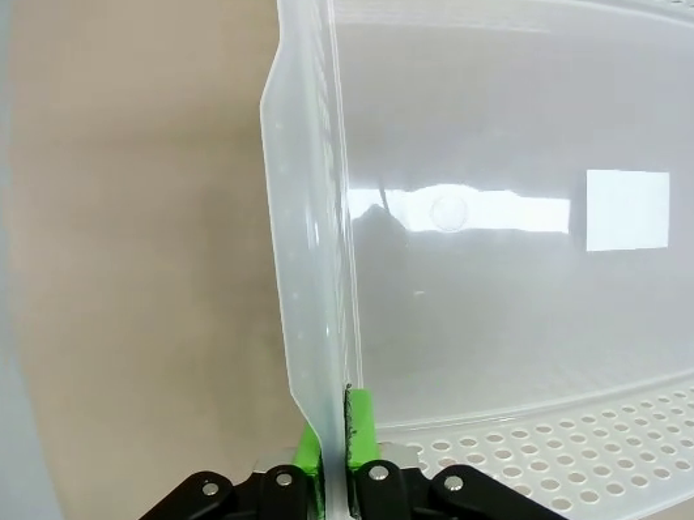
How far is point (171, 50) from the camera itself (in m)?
0.175

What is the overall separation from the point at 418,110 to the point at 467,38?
3.8 cm

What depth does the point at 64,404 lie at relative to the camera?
210 mm

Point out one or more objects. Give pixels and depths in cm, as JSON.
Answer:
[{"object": "wall", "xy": [309, 284], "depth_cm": 11.5}]

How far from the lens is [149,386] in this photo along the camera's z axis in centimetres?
20.7

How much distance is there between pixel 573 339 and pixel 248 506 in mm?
172

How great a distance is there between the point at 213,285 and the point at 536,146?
15.1 cm

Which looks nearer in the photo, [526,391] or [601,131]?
[601,131]

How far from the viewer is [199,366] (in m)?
0.205

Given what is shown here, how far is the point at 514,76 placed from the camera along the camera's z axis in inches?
7.16

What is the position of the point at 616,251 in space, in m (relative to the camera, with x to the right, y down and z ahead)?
(0.127, -0.005, 0.198)

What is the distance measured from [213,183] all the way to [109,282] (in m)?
0.068

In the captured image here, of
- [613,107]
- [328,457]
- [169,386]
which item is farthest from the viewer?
[169,386]

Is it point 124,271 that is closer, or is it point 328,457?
point 328,457

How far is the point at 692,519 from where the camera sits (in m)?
0.237

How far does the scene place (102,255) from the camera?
0.634 feet

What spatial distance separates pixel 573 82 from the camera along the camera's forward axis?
0.595ft

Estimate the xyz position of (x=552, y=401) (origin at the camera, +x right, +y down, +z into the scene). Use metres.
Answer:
(0.103, 0.069, 0.214)
